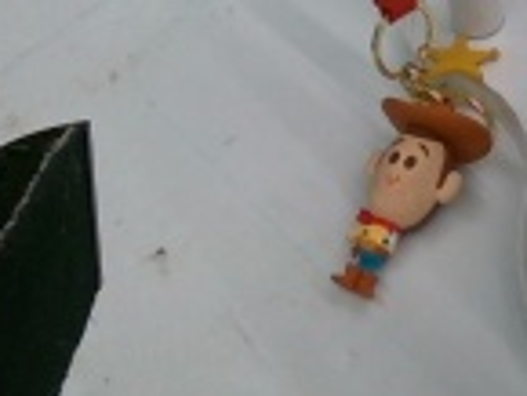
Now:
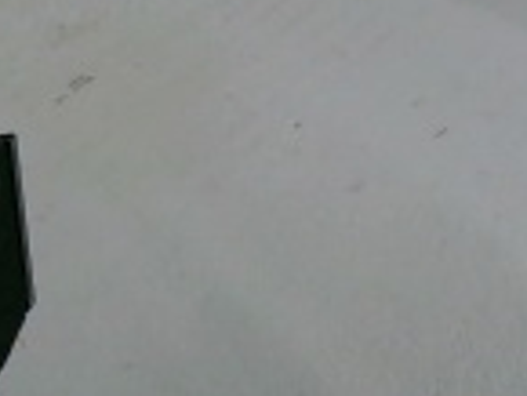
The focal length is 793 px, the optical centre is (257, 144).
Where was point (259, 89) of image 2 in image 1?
out of view
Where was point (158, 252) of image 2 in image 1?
out of view
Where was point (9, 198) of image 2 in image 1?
on the gripper
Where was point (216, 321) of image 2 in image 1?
out of view
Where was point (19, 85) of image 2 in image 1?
out of view
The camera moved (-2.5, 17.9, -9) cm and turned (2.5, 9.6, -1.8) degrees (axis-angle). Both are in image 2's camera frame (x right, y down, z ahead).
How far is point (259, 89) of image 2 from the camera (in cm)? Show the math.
Match in image 1: out of view, so can't triangulate
Estimated depth ≈ 26.0 cm
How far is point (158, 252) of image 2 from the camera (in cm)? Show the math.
Match in image 1: out of view, so can't triangulate
Estimated depth ≈ 22.0 cm
